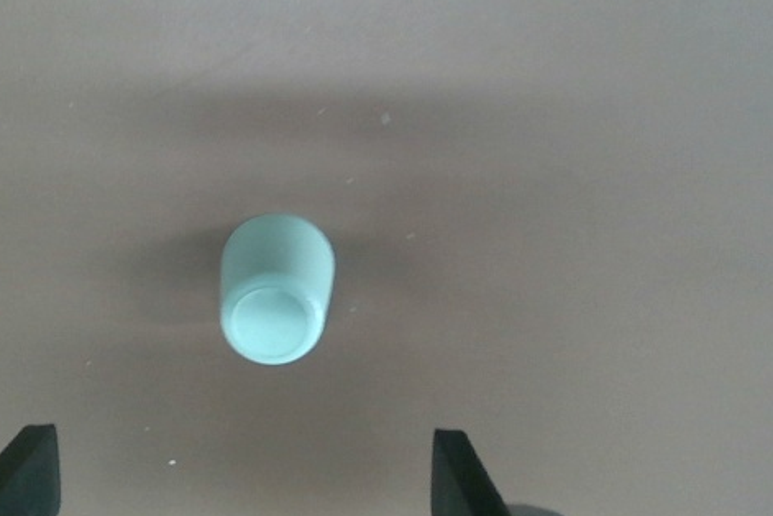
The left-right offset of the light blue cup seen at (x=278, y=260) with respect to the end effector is 0.3 centimetres right.
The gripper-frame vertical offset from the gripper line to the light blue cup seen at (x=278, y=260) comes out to 0.9 centimetres up.
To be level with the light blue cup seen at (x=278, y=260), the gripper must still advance 20.5 centimetres.
